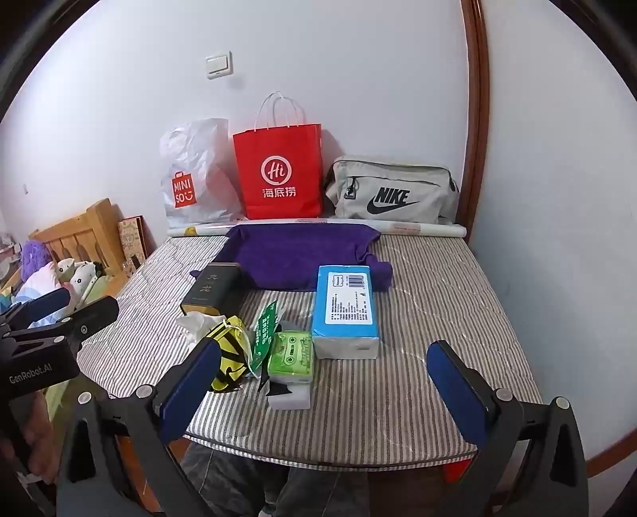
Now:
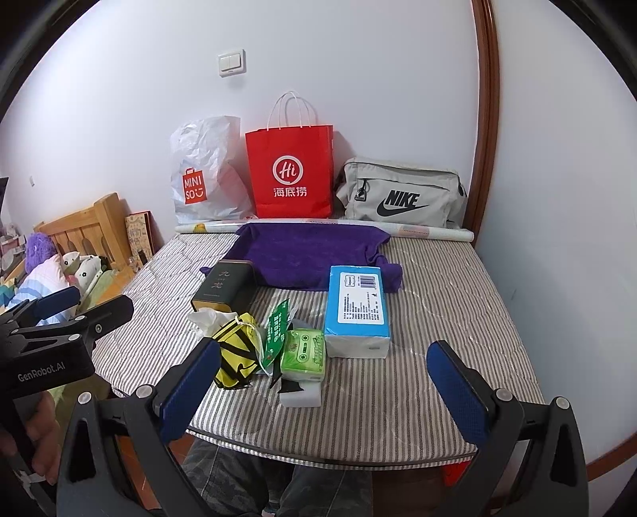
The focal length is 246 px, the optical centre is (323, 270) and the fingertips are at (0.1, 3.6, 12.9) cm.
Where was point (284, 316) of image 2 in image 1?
[272, 318]
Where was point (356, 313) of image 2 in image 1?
[344, 313]
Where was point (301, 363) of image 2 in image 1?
[288, 366]
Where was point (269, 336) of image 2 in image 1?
[257, 339]
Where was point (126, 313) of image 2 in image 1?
[112, 314]
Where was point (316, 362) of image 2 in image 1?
[303, 365]
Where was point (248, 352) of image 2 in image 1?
[237, 355]
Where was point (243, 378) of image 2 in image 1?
[233, 381]
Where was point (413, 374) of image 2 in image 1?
[405, 374]
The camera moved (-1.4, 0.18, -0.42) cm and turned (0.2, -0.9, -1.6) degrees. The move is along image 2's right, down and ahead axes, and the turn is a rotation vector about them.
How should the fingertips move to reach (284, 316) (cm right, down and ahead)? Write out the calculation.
Match in image 1: (272, 318)
Lens distortion: small
Corrected for the turn = (272, 318) rotated by (-0.2, 0.9, 1.6) degrees = (275, 317)
Parallax in x = 275 − 284 = -9 px, too small to triangulate
Depth by eye ≈ 35.9 cm
Right of the camera ≈ -5.8 cm
Down from the camera ≈ 7.0 cm
Offset = (right, down, depth) − fingertips = (-5.8, 7.0, 35.9) − (0.1, 3.6, 12.9) = (-5.9, 3.4, 23.0) cm
Between the fingers? no
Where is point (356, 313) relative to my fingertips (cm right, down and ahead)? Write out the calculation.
Match in image 1: (344, 313)
Lens distortion: small
Corrected for the turn = (344, 313) rotated by (-0.2, 0.9, 1.6) degrees = (347, 315)
Parallax in x = 347 − 356 = -9 px, too small to triangulate
Depth by eye ≈ 34.3 cm
Right of the camera = (x − centre x) × depth ÷ focal length = (356 − 323) × 34.3 ÷ 246 = 4.6 cm
Down from the camera = (y − centre y) × depth ÷ focal length = (313 − 270) × 34.3 ÷ 246 = 6.0 cm
Offset = (right, down, depth) − fingertips = (4.6, 6.0, 34.3) − (0.1, 3.6, 12.9) = (4.5, 2.4, 21.4) cm
Between the fingers? no
